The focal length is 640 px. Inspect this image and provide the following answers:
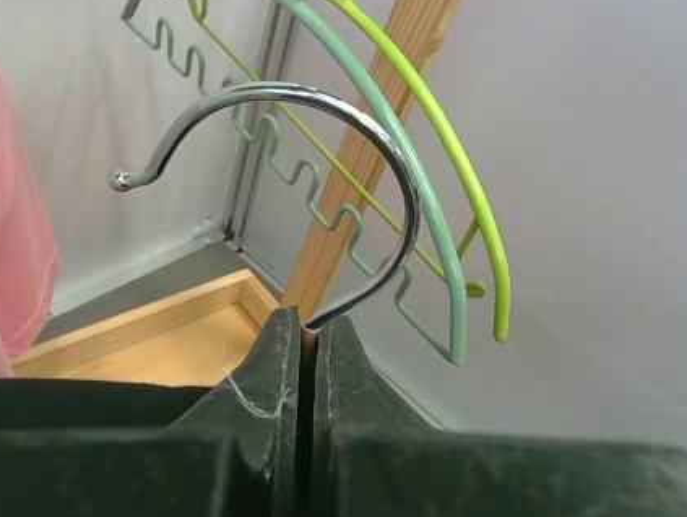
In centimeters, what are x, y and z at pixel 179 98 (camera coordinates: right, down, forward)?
(-19.3, -18.8, 73.9)

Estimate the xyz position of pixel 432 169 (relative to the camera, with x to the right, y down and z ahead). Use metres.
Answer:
(0.102, -0.102, 0.739)

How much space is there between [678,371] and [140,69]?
2.079ft

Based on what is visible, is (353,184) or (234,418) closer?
(234,418)

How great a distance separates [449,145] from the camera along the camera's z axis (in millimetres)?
387

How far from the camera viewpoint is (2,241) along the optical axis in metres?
0.43

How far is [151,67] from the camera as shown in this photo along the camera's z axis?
26.64 inches

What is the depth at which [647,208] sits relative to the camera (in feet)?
2.00

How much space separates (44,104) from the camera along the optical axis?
59.9 cm

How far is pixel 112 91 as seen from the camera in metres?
0.66

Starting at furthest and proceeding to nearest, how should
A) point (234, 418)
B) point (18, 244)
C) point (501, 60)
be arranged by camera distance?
point (501, 60) > point (18, 244) > point (234, 418)

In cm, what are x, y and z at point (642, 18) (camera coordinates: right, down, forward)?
(25.4, -20.4, 54.9)

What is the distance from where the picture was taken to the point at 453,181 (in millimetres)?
727

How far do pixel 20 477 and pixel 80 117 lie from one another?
67.9 centimetres

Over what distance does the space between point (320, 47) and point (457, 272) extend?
0.50 metres

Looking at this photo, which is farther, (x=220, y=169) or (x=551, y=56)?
(x=220, y=169)

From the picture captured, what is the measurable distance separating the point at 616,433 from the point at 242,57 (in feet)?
2.04

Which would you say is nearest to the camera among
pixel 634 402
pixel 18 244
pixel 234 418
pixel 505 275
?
pixel 234 418

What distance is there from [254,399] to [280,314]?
1.95 inches

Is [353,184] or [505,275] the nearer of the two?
[505,275]

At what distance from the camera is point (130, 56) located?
644mm

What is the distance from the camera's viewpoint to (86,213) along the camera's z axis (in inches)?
29.04

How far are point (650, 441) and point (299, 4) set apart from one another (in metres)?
0.59
